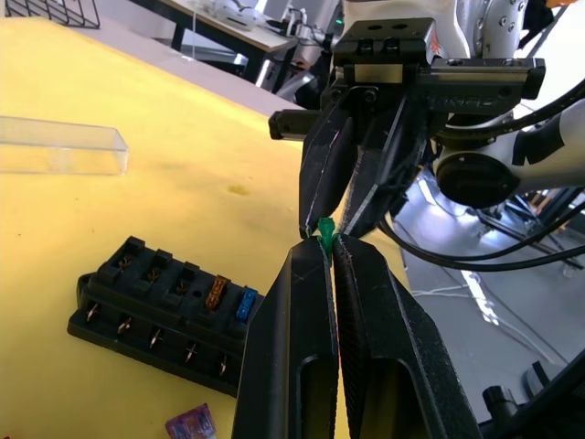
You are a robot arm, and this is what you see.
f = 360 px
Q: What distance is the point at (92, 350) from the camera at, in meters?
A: 0.163
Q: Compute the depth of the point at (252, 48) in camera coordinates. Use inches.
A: 47.7
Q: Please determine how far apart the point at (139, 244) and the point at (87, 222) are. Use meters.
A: 0.071
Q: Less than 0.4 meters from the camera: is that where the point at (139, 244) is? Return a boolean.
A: true
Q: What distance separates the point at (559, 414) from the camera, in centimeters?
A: 44.5
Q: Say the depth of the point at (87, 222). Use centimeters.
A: 22.5
